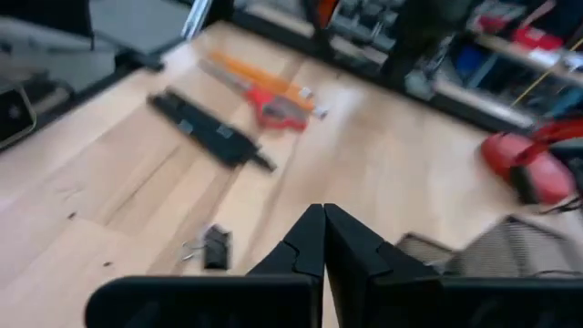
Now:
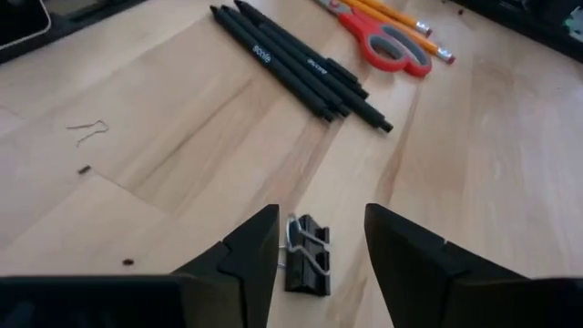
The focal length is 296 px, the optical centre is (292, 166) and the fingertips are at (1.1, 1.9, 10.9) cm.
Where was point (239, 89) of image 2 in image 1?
[170, 153]
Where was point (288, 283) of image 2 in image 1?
[205, 264]
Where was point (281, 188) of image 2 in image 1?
[200, 213]
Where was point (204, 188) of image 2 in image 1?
[150, 218]
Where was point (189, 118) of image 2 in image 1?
[137, 176]
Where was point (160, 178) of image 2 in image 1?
[122, 215]
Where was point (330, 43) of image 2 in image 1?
[236, 112]
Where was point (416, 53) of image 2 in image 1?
[296, 113]
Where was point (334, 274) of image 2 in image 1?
[235, 256]
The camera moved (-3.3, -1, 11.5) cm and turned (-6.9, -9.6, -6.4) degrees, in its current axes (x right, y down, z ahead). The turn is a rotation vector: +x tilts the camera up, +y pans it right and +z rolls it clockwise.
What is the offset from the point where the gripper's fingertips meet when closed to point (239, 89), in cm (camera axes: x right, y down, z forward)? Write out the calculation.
Match in image 1: (170, 153)
Lens distortion: small
With the camera's turn undone = (170, 153) rotated by (6.9, 9.6, 6.4) degrees = (227, 108)
Parallax in y = 108 − 89 = 19 px
Pixels from centre = 108 − 166 = -58 px
Depth = (focal length × move down − pixels from centre × move ahead) / parallax = (296 × (-1) − (-58) × 11.5) / 19 = (-296 − (-667)) / 19 = 371 / 19 = 19.5 cm
Right of the camera = (x − centre x) × depth / focal length = (239 − 292) × 19.5 / 296 = -3.5 cm
Down from the camera = (y − centre y) × depth / focal length = (89 − 166) × 19.5 / 296 = -5.1 cm
From the fingertips = (right, down, depth) − fingertips = (-3.5, -5.1, 19.5) − (1.1, 1.9, 10.9) = (-4.6, -7.0, 8.6) cm
Between the fingers? no
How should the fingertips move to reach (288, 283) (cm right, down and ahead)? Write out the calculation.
Match in image 1: (205, 264)
Lens distortion: small
With the camera's turn undone = (205, 264) rotated by (6.9, 9.6, 6.4) degrees = (251, 216)
Parallax in y = 216 − 283 = -67 px
Pixels from centre = 216 − 166 = 50 px
Depth = (focal length × move down − pixels from centre × move ahead) / parallax = (296 × (-1) − 50 × 11.5) / (-67) = (-296 − 575) / (-67) = -871 / (-67) = 13.0 cm
Right of the camera = (x − centre x) × depth / focal length = (288 − 292) × 13.0 / 296 = -0.2 cm
Down from the camera = (y − centre y) × depth / focal length = (283 − 166) × 13.0 / 296 = 5.1 cm
From the fingertips = (right, down, depth) − fingertips = (-0.2, 5.1, 13.0) − (1.1, 1.9, 10.9) = (-1.3, 3.2, 2.1) cm
Between the fingers? no
